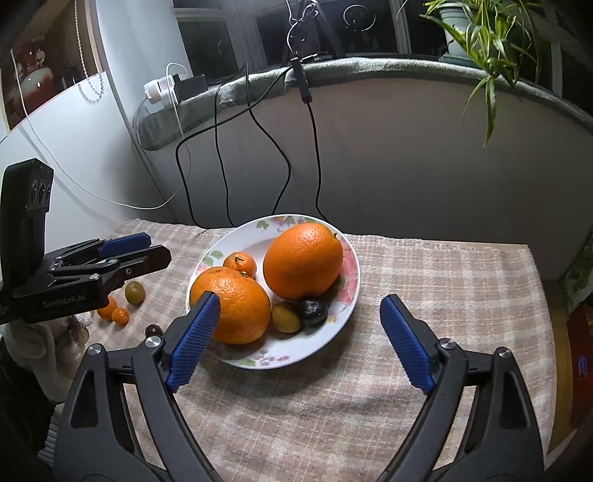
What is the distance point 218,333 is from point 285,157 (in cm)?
31.0

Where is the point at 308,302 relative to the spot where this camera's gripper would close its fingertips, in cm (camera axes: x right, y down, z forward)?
(0.7, 1.9, 5.2)

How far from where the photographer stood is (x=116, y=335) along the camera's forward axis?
222 millimetres

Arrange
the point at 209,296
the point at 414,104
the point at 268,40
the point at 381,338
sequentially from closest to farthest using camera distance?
1. the point at 209,296
2. the point at 381,338
3. the point at 414,104
4. the point at 268,40

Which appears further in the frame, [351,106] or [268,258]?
[351,106]

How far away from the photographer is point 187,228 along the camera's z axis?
36.2 centimetres

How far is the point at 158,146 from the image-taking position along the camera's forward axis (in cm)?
43.9

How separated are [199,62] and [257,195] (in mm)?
747

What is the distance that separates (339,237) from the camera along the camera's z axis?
232 millimetres

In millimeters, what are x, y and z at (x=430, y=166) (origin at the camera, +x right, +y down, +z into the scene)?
(205, -105, 301)

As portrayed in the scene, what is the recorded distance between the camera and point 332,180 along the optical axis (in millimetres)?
383

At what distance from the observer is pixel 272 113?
1.072 feet

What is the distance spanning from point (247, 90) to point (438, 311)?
0.38 m

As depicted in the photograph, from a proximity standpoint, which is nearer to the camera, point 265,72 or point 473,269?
point 473,269

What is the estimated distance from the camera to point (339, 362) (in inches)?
6.69

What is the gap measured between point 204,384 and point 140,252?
0.14m

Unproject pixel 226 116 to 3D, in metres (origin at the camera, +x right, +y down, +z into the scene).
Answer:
(-0.124, -0.202, 0.341)

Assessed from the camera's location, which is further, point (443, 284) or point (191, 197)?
point (191, 197)

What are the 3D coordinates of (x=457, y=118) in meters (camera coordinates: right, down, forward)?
(0.222, -0.163, 0.231)

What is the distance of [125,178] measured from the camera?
0.46 metres

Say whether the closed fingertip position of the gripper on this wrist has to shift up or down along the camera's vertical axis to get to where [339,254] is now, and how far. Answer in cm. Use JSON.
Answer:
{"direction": "up", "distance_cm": 2.0}

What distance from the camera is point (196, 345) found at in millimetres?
80

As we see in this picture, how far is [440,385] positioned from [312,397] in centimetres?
13.7

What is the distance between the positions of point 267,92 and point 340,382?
0.35m

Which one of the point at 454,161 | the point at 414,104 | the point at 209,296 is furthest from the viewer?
the point at 454,161

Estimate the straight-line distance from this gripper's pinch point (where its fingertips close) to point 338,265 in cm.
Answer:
6.8

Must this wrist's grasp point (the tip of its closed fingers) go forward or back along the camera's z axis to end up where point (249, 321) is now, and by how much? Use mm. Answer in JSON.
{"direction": "forward", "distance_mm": 31}
